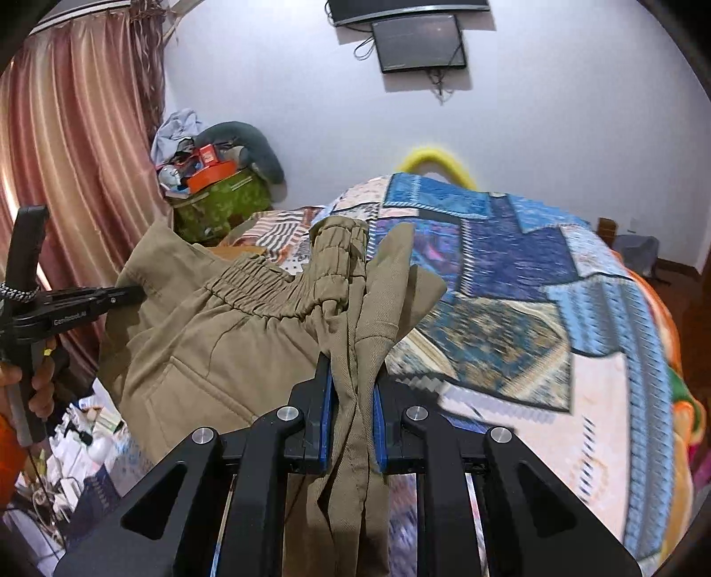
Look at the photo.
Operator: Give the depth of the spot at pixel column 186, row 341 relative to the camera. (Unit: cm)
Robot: 17.5 cm.
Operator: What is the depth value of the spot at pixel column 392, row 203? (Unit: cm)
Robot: 58.0 cm.
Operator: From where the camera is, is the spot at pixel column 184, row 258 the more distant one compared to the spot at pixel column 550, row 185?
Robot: No.
